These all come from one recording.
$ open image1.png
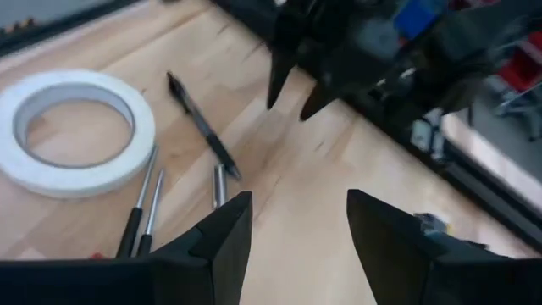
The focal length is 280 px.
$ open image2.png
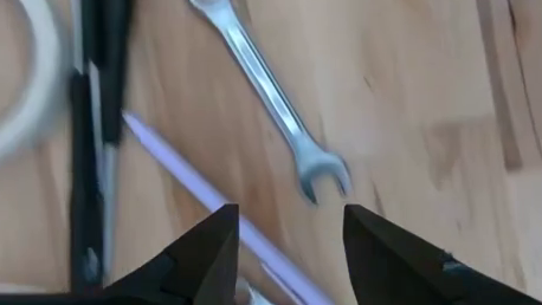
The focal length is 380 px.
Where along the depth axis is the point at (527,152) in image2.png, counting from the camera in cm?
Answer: 20.2 cm.
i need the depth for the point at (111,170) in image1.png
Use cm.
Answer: 20.9 cm.
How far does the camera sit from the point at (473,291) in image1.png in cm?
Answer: 4.8 cm.
